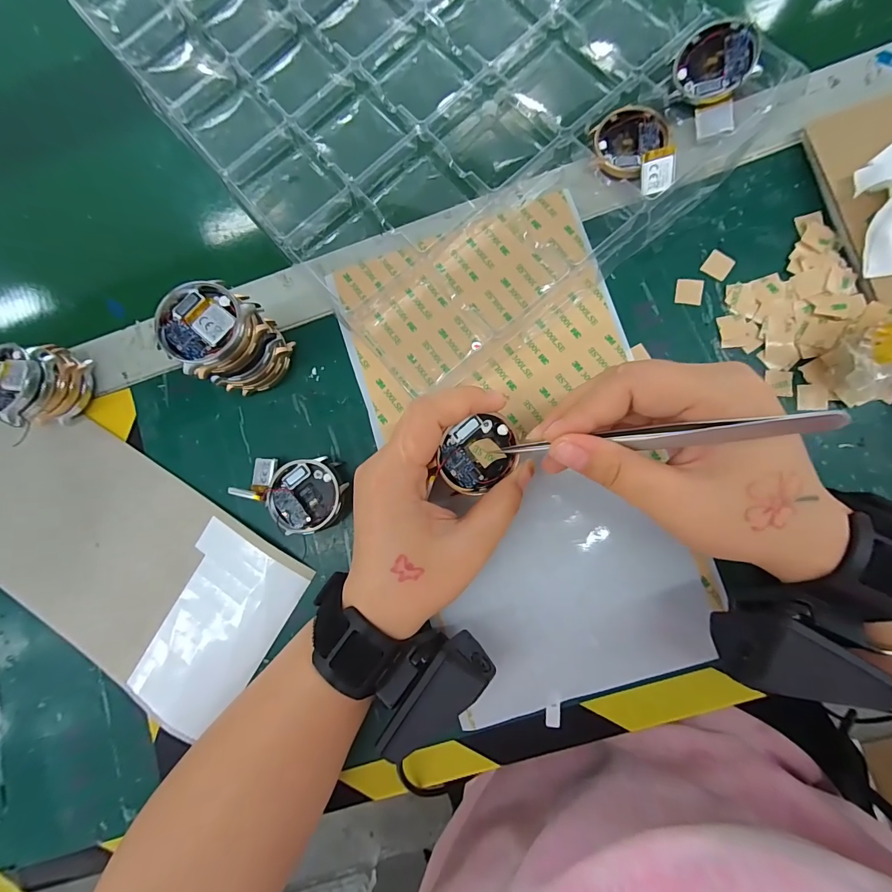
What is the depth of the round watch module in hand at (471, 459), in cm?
20.2
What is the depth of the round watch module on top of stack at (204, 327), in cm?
20.9
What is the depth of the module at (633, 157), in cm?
24.2
